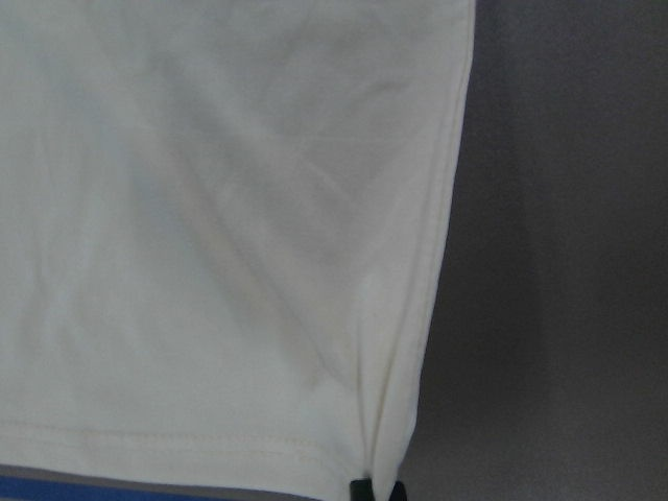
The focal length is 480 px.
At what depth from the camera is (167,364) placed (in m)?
0.191

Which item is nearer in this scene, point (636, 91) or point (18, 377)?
point (636, 91)

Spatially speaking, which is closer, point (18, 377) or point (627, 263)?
point (627, 263)

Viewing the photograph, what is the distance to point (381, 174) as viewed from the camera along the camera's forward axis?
0.583 feet

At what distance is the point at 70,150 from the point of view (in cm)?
18.7

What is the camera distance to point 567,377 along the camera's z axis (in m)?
0.176

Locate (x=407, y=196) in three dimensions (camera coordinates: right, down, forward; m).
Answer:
(0.026, -0.019, 0.177)

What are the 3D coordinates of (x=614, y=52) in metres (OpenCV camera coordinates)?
(0.096, -0.068, 0.166)

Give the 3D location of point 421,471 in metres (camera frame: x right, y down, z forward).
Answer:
(0.033, 0.085, 0.185)

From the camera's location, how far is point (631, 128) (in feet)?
0.549

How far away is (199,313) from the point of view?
18.8 cm

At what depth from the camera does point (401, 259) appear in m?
0.177

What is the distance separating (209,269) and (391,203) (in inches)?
2.91

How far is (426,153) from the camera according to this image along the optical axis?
6.89 inches

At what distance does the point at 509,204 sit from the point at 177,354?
0.454ft

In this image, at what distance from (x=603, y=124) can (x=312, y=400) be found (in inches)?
5.64

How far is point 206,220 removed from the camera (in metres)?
0.184

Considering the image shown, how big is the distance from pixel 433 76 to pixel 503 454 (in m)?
0.142

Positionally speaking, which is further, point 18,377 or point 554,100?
point 18,377

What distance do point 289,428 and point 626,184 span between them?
151 millimetres

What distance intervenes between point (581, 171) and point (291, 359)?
0.125m
